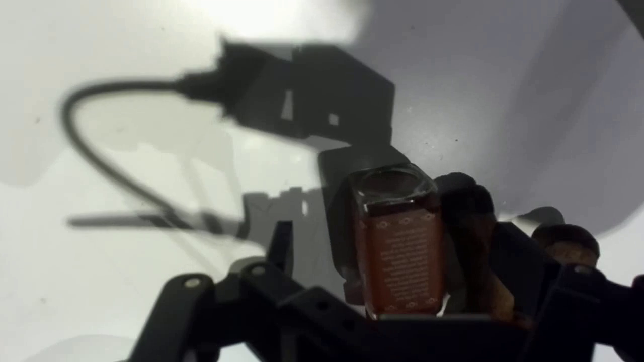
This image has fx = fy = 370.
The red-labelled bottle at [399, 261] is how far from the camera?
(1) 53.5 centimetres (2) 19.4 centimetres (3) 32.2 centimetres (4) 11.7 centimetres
2

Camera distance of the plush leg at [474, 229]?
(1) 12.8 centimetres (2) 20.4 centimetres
2

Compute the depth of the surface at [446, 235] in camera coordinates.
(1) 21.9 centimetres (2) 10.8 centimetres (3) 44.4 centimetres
1

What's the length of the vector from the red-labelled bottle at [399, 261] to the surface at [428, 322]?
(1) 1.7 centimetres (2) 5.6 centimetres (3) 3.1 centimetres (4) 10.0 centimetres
4

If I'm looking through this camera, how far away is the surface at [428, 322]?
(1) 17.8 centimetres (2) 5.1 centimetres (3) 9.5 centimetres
3

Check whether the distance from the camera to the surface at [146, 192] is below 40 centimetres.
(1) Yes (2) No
1

